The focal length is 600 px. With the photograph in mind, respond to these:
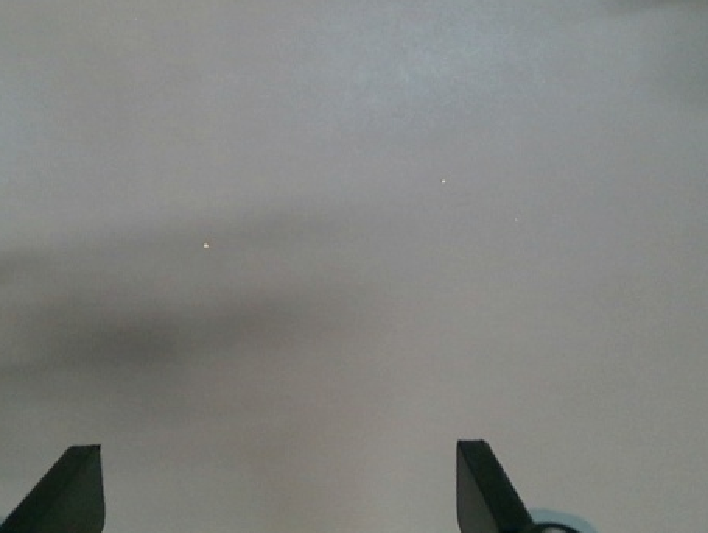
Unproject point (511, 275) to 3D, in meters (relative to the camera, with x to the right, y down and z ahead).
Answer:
(0.158, 0.008, 0.618)

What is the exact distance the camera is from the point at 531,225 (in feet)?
1.990

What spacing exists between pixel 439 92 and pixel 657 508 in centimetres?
50.4

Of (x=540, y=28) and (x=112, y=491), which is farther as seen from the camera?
(x=112, y=491)

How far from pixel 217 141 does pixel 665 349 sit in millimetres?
503

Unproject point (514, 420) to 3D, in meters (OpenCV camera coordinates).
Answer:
(0.168, 0.161, 0.654)

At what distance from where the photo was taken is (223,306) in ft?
2.037

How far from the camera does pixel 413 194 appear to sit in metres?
0.597

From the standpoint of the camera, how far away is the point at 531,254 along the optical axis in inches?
24.15

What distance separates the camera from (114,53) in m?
0.561

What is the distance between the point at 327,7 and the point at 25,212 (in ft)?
1.205

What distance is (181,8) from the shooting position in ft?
1.814

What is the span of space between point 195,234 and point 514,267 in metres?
0.324

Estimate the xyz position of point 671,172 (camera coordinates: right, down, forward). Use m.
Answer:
(0.308, -0.092, 0.596)

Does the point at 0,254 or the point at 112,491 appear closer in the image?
the point at 0,254

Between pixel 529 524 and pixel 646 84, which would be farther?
pixel 646 84

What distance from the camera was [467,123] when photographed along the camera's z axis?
0.583m

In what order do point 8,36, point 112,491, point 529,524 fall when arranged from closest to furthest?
point 529,524
point 8,36
point 112,491

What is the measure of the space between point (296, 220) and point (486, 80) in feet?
0.748

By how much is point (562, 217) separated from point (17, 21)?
0.567 m

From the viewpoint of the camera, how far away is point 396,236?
0.607 metres

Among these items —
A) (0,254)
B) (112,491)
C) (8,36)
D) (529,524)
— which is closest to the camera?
(529,524)

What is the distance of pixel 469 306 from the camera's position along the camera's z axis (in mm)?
625
